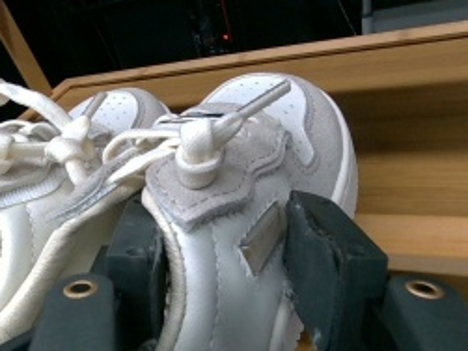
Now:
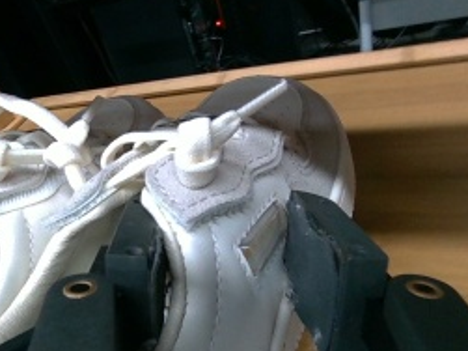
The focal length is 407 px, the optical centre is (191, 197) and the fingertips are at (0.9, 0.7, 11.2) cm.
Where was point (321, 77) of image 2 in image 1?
[327, 54]
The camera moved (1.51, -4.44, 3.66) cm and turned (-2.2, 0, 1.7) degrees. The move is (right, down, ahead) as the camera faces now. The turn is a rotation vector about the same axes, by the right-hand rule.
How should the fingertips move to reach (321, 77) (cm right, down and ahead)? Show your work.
In image 1: (327, 54)
Lens distortion: small
Without the rotation = (327, 54) rotated by (2.2, 0, -1.7) degrees = (324, 32)
Shift in y = 32 − 77 = -45 px
Pixels from centre = 32 − 197 = -165 px
Depth = (focal length × move down − pixels from centre × move ahead) / shift = (407 × (-4.44) − (-165) × 3.66) / (-45) = (-1807.08 − (-603.9)) / (-45) = -1203.18 / (-45) = 26.7 cm
Right of the camera = (x − centre x) × depth / focal length = (321 − 191) × 26.7 / 407 = 8.5 cm
Down from the camera = (y − centre y) × depth / focal length = (77 − 197) × 26.7 / 407 = -7.9 cm
Offset = (right, down, depth) − fingertips = (8.5, -7.9, 26.7) − (0.9, 0.7, 11.2) = (7.6, -8.6, 15.5) cm
Would the fingertips close on that exact spot? no
